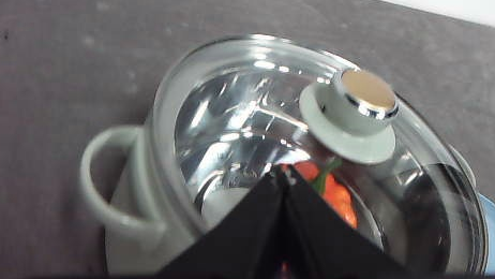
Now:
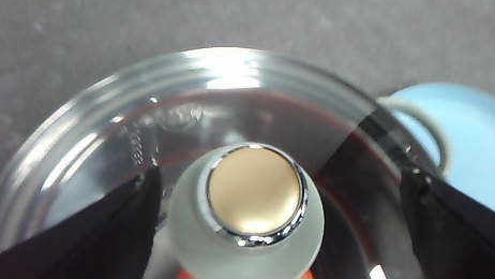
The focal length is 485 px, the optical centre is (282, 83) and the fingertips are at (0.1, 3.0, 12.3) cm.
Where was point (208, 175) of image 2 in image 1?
[341, 73]
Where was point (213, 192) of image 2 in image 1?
[345, 79]
